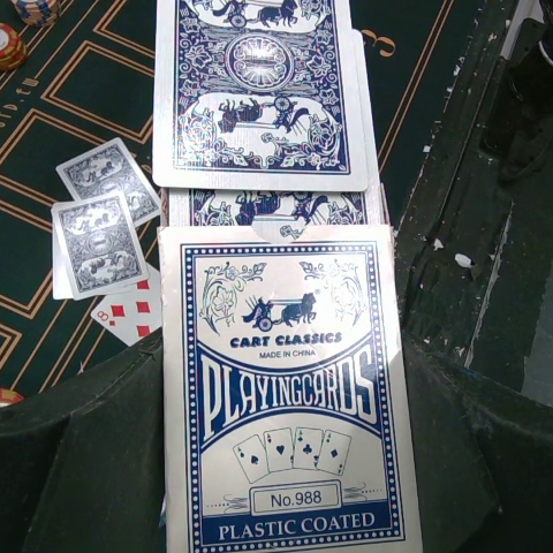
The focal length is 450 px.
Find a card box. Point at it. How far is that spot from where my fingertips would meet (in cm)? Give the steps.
Where the fingertips would meet: pixel (288, 335), depth: about 14.9 cm
Card box: pixel (286, 426), depth: about 11.3 cm
Ahead = object depth - fingertip depth = 11.3 - 14.9 = -3.6 cm
Right of the fingertips: about 0.0 cm
Down from the fingertips: about 1.9 cm
Total distance = sqrt(ahead^2 + right^2 + down^2) = sqrt((-3.6)^2 + 0.0^2 + 1.9^2) = 4.1 cm
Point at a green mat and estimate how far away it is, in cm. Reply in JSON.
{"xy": [15, 248], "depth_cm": 37.7}
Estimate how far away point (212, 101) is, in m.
0.134
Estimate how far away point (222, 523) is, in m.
0.066
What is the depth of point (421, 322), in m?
0.413
